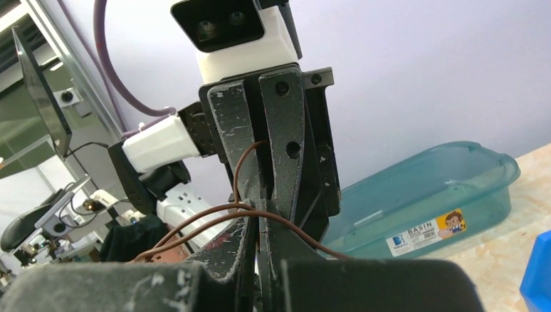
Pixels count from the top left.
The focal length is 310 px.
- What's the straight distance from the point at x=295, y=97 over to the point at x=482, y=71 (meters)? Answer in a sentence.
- The distance of the point at x=295, y=97 from the point at x=482, y=71 is about 0.676 metres.
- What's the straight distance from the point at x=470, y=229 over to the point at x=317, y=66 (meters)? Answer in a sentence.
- The distance of the point at x=470, y=229 from the point at x=317, y=66 is about 0.429 metres.
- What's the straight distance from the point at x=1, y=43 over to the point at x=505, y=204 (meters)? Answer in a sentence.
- The distance of the point at x=1, y=43 from the point at x=505, y=204 is about 4.006 metres.
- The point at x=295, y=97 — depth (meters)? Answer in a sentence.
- From the look of it, the point at x=295, y=97 is 0.161 metres from the camera.
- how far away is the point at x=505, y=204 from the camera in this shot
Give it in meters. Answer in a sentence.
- The distance from the camera to the point at x=505, y=204 is 0.494 metres.
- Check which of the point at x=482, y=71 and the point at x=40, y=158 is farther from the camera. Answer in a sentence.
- Measured from the camera, the farther of the point at x=482, y=71 and the point at x=40, y=158 is the point at x=40, y=158.
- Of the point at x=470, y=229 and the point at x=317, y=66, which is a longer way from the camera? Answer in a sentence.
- Given the point at x=470, y=229 and the point at x=317, y=66, the farther one from the lens is the point at x=317, y=66.
